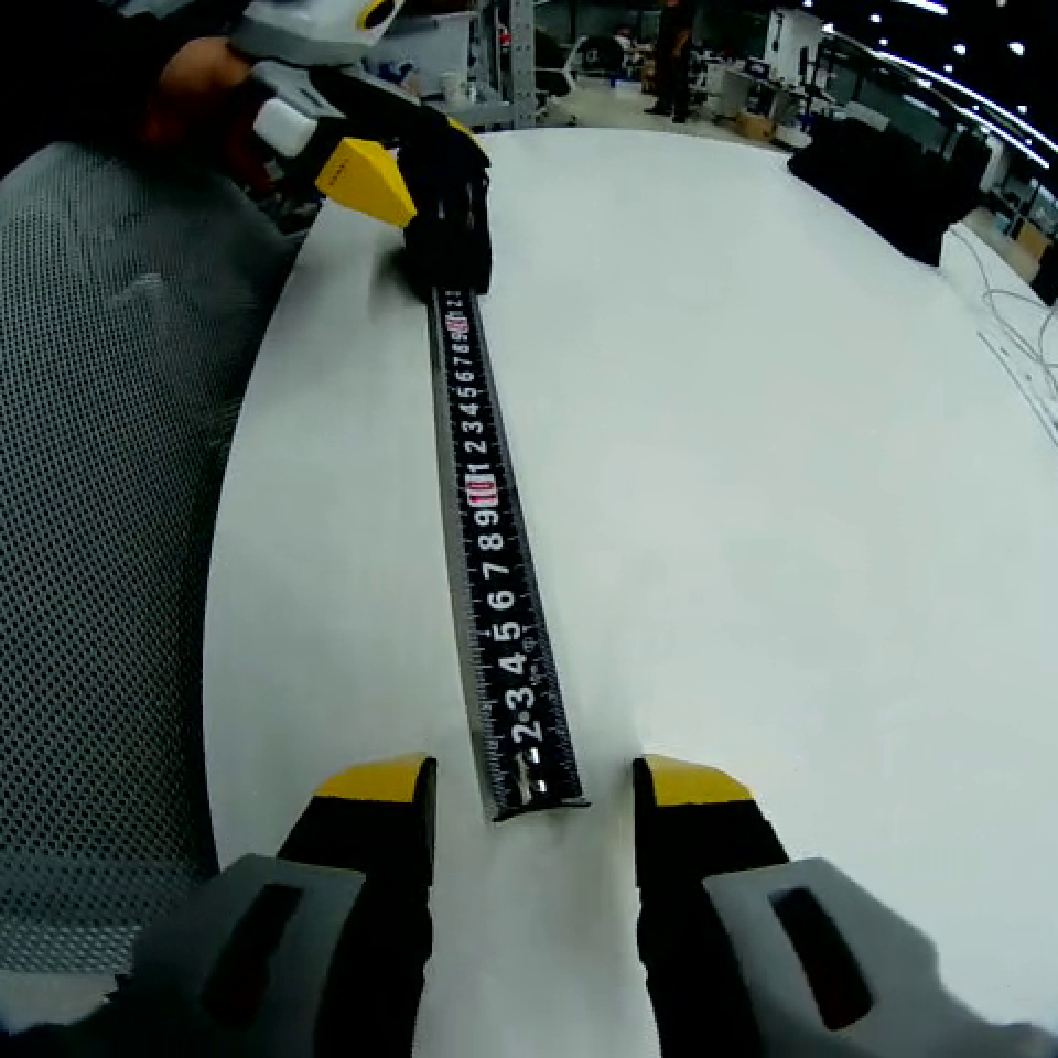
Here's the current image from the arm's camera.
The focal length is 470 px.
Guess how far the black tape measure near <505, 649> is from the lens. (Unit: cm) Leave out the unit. 13.8
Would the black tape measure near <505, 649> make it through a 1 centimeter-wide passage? no
